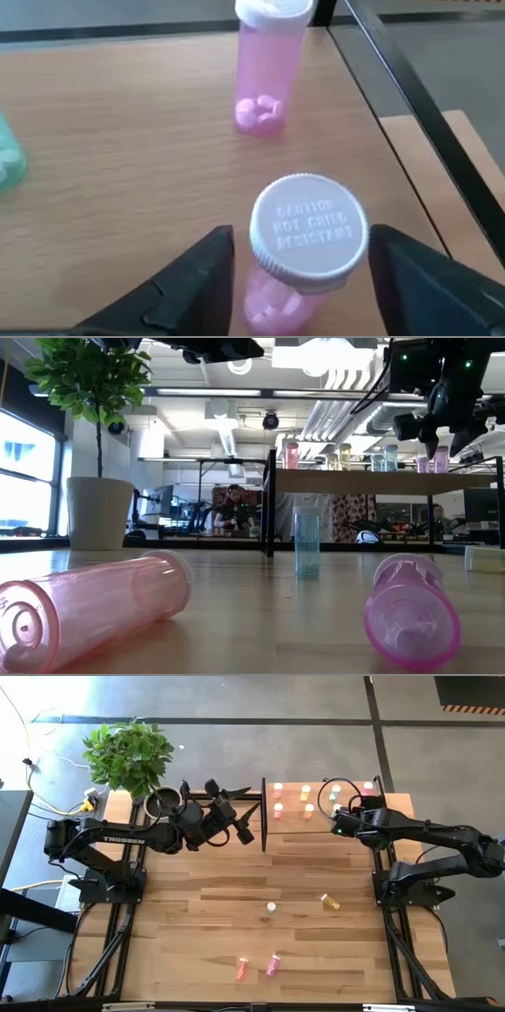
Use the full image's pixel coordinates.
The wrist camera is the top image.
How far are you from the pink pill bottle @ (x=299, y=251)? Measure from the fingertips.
0.8 inches
